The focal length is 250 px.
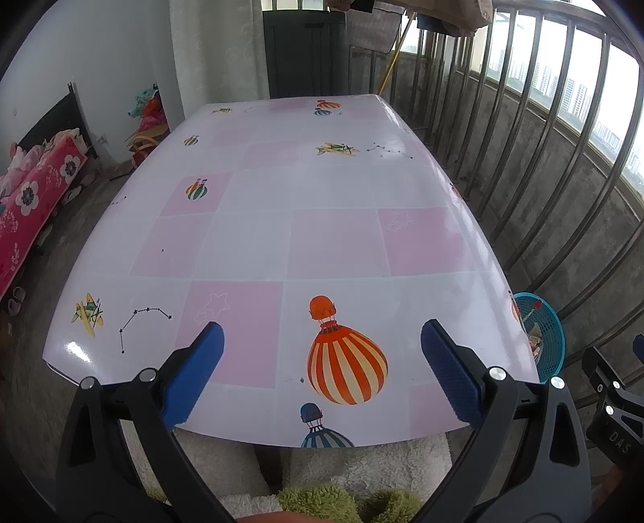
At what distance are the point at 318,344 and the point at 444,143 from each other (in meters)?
1.486

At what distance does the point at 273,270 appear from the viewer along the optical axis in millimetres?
233

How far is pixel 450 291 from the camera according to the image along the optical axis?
211mm

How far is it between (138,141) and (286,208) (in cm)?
128.1

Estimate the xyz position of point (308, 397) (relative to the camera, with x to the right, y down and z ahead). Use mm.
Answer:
(-11, 101, 160)

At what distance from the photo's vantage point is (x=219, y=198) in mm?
306

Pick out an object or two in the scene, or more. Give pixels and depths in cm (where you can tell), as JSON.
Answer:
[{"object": "red bed", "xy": [32, 189]}, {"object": "table", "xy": [334, 241], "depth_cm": 25.4}]

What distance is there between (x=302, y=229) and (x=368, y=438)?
21.0 cm

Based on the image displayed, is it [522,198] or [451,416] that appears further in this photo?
[522,198]

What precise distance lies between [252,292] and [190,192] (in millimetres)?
211

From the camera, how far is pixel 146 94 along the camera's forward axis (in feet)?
2.963

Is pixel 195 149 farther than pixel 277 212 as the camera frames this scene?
Yes

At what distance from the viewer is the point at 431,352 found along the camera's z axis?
0.098 meters

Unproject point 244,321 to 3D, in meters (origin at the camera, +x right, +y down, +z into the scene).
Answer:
(-0.067, 0.054, 0.200)

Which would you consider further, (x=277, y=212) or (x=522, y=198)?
(x=522, y=198)

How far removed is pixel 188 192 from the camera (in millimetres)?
320

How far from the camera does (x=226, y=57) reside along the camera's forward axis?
2.091ft

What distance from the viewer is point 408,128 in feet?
1.472
